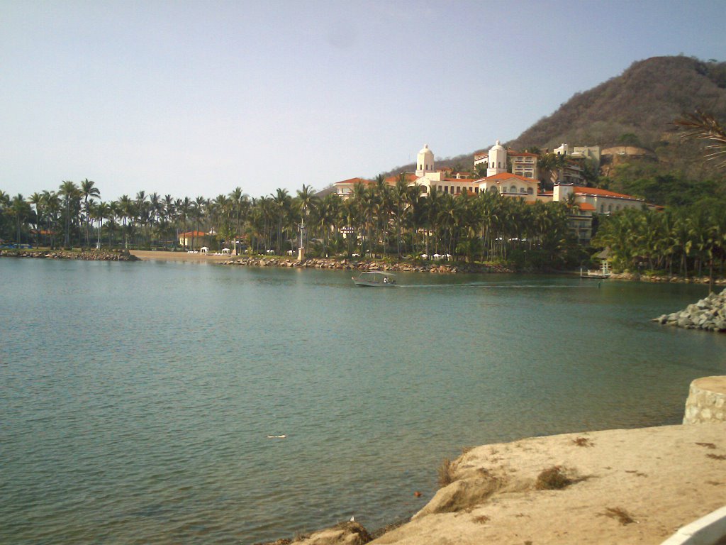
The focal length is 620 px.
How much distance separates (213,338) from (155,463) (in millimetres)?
17776

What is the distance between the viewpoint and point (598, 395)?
20.8m

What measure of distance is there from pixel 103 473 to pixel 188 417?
4.22 m

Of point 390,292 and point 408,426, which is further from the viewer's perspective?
point 390,292

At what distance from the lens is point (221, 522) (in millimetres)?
11000

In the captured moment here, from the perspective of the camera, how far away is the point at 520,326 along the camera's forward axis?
3916 centimetres

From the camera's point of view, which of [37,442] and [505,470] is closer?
[505,470]

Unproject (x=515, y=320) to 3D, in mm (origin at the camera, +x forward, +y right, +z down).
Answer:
(42250, 10479, 3282)

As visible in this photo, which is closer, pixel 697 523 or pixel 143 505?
pixel 697 523

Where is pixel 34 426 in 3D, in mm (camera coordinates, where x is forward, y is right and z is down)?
(16203, -8644, 4038)

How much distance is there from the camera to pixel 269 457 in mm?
14328

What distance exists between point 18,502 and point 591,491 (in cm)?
1038

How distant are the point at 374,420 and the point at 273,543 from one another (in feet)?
25.3

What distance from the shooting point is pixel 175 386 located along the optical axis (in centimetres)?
2095

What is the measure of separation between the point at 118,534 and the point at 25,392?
11.0m

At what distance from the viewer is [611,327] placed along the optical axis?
39.8m

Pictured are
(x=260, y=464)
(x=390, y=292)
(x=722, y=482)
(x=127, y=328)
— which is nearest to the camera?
(x=722, y=482)

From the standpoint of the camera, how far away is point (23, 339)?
95.4ft

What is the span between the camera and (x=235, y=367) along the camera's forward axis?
24.4 meters

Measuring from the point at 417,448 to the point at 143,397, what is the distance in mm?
9269

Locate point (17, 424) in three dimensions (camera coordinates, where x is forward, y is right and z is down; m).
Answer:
(16.30, -9.14, 4.00)

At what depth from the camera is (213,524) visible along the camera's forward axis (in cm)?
1090

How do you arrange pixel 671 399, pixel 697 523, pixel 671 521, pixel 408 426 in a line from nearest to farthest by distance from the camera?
pixel 697 523 → pixel 671 521 → pixel 408 426 → pixel 671 399
